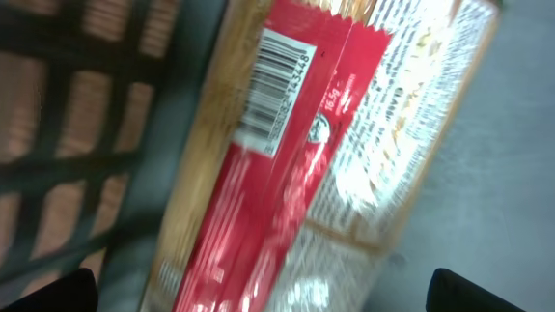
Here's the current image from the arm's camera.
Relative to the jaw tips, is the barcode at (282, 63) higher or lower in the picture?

The barcode at (282, 63) is higher in the picture.

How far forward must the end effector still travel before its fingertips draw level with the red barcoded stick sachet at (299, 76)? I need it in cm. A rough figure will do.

I'd say 2 centimetres.

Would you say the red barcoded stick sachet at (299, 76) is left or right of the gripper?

I'm going with right.

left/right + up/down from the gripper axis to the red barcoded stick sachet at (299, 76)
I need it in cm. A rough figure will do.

Move 1 centimetre to the right and 6 centimetres up.

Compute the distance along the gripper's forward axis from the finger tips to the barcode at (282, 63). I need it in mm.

25 millimetres along the approach axis.

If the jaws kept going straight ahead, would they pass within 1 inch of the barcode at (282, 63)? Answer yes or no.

No

